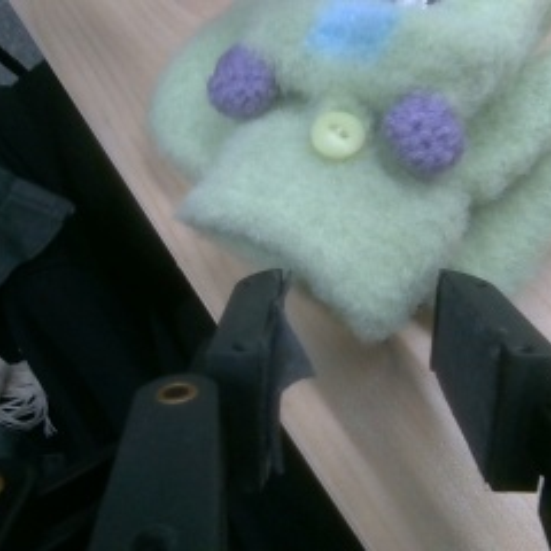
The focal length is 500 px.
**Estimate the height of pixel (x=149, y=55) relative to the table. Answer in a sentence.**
Relative to the table, the height of pixel (x=149, y=55) is 0 mm.

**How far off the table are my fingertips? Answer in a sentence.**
To bring its tips level with the table, the hand must descend 20 mm.

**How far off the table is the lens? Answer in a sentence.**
The lens's height over the table is 128 mm.

